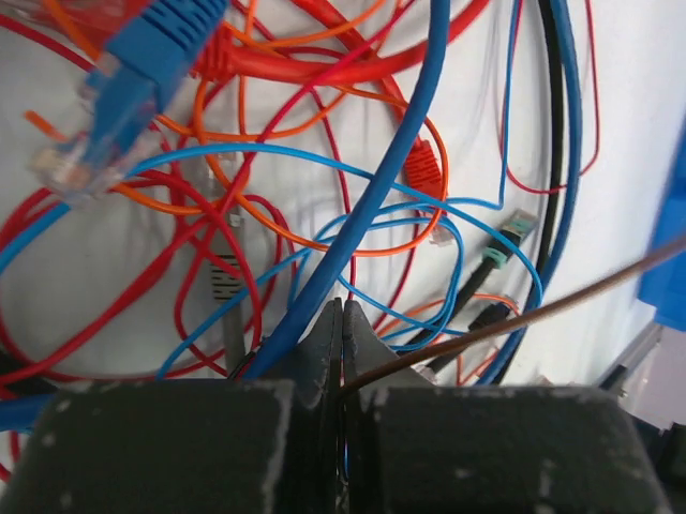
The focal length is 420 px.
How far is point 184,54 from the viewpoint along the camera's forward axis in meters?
0.080

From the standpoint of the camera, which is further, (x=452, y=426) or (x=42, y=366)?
(x=42, y=366)

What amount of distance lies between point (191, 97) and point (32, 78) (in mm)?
32

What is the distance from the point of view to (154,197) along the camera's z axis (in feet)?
0.342

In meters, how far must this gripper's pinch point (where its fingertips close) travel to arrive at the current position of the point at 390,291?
0.037

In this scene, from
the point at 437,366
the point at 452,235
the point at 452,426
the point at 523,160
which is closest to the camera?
the point at 452,426

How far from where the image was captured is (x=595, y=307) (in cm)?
39.7

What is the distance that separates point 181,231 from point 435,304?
132 millimetres

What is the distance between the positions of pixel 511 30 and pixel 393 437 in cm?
20.0

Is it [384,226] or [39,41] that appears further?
[384,226]

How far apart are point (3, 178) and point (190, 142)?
3.9cm

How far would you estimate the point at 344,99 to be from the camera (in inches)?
5.24

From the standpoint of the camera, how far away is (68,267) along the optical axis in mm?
97

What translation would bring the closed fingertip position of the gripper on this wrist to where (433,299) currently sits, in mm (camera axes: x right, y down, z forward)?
(44, 1, 54)

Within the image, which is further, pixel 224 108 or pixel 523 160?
pixel 523 160

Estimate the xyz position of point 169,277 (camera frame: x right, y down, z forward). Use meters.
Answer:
(-0.048, 0.005, 0.113)

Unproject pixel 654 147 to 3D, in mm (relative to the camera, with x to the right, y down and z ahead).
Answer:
(276, -102, 372)

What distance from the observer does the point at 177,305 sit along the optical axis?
0.377ft

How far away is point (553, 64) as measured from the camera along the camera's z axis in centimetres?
19.9

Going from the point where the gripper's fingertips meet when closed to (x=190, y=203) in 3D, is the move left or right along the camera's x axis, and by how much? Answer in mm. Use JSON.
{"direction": "left", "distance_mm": 39}

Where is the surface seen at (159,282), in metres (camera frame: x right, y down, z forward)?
(-0.050, 0.006, 0.112)

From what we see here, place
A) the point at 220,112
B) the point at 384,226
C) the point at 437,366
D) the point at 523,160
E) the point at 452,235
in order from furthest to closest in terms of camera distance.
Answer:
1. the point at 523,160
2. the point at 437,366
3. the point at 452,235
4. the point at 384,226
5. the point at 220,112

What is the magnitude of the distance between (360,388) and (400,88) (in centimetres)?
11.6

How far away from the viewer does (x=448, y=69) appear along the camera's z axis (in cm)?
16.3

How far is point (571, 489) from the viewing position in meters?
0.028

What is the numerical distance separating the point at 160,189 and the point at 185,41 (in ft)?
0.124

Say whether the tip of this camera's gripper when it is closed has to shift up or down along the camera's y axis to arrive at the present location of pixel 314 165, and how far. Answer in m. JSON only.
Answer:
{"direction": "up", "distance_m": 0.048}
